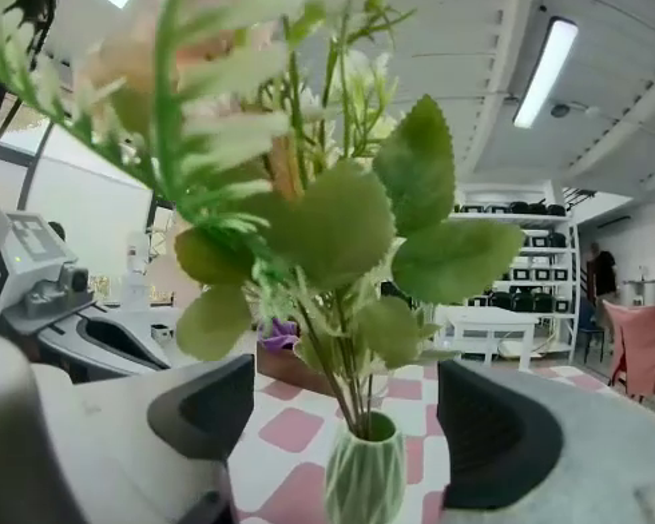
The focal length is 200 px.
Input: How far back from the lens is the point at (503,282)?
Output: 6.4 feet.
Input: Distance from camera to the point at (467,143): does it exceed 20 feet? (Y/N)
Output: N
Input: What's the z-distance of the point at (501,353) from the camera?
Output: Its depth is about 3.8 feet.
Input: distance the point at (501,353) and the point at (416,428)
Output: Estimated: 5.2 feet.
